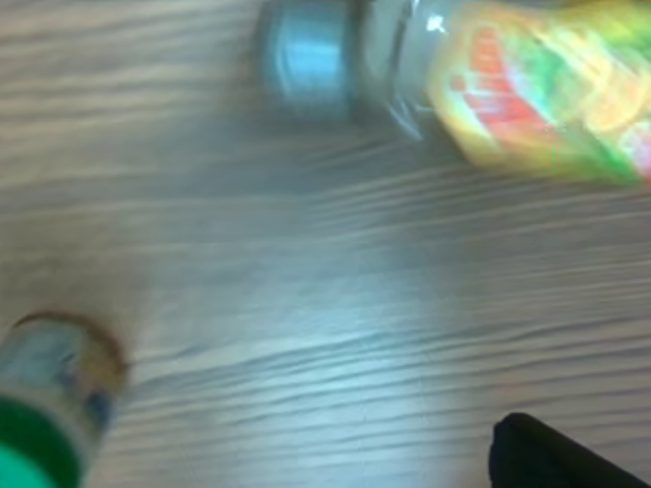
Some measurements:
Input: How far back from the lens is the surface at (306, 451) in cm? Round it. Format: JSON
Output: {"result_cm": 31}
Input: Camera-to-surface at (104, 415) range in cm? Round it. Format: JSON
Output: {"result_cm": 26}
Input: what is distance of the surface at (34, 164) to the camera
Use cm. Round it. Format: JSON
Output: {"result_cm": 25}
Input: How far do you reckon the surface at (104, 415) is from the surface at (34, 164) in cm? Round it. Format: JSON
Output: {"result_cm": 12}
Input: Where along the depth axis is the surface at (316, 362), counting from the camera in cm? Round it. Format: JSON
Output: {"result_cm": 29}
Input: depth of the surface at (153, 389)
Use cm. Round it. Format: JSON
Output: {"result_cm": 30}
